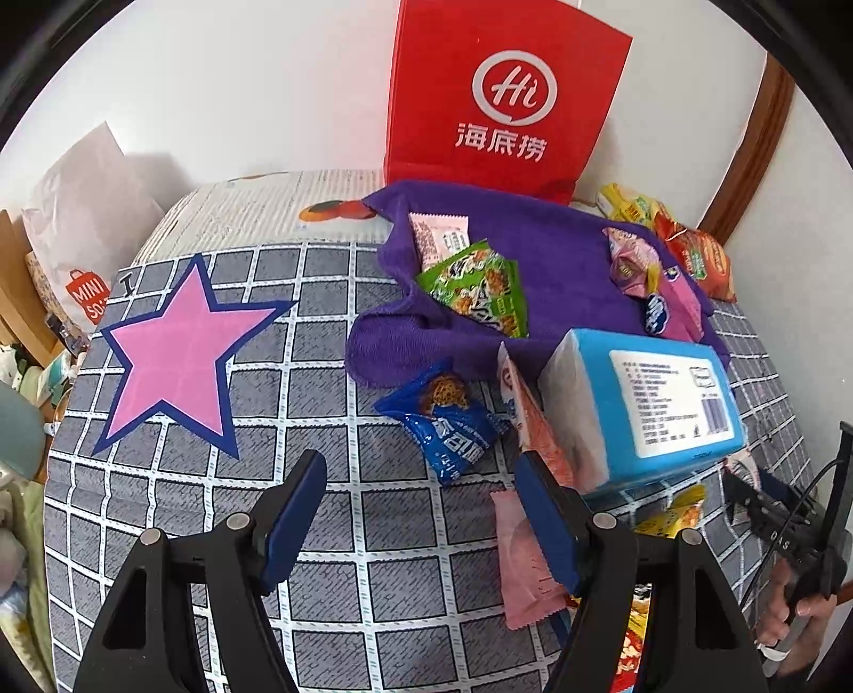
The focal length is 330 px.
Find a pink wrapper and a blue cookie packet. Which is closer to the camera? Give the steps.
Pink wrapper: pixel (525, 564), depth ≈ 13.0 cm
Blue cookie packet: pixel (453, 420), depth ≈ 17.3 cm
Compare the depths: 13.0 < 17.3
Closer to the camera: pink wrapper
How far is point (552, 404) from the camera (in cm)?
18.9
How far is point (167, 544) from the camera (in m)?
0.057
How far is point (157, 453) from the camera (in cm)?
14.9
